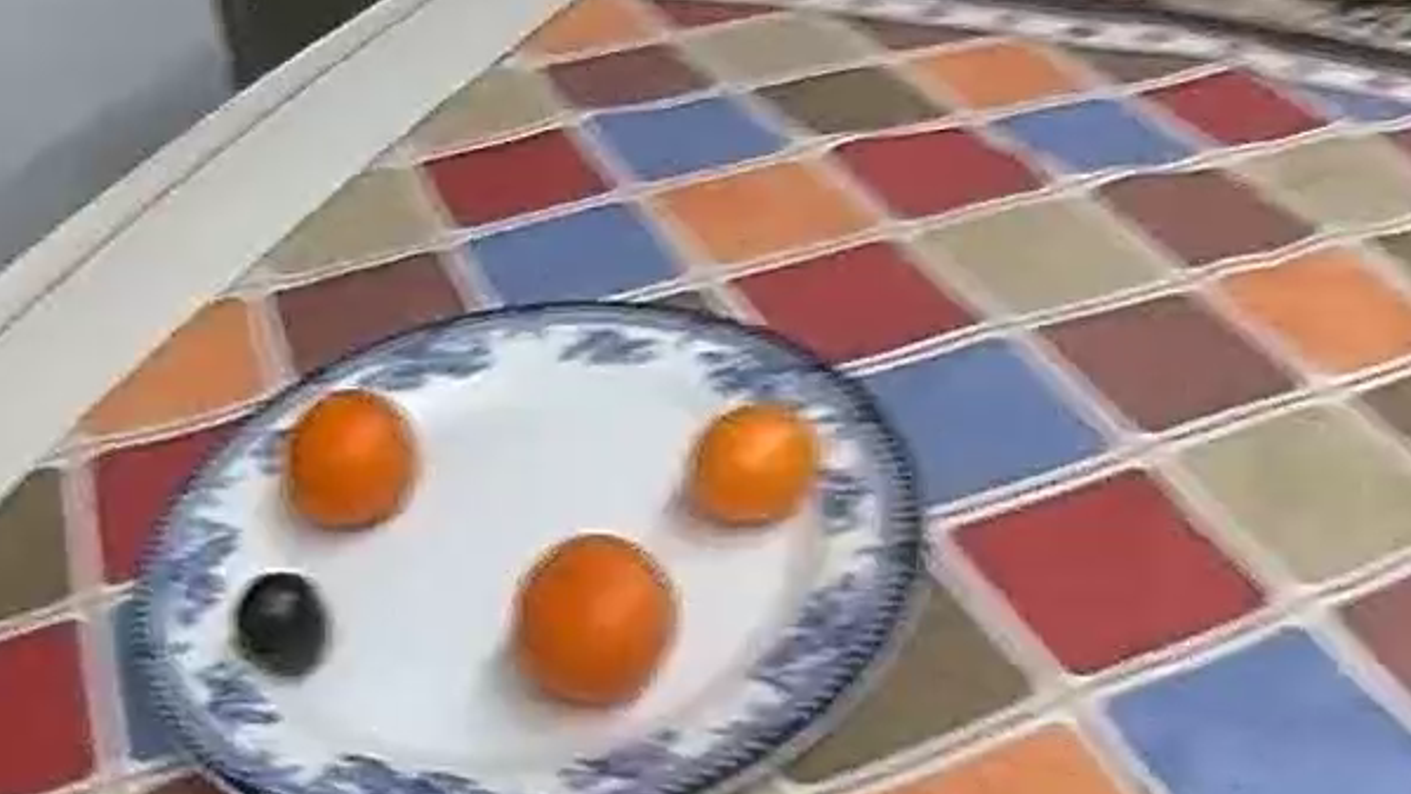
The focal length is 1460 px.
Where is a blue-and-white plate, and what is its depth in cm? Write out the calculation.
Location: (557, 418)
Edge pixels: (153, 686), (908, 464)
Apparent span = √((908 - 153)² + (686 - 464)²) = 787 px
True span ≈ 21.1 cm
Distance from the camera = focal length · true span / apparent span = 1460 · 21.1 / 787 = 39.1 cm
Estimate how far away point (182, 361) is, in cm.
46.5
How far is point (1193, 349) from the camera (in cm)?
47.0
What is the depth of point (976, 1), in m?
0.714
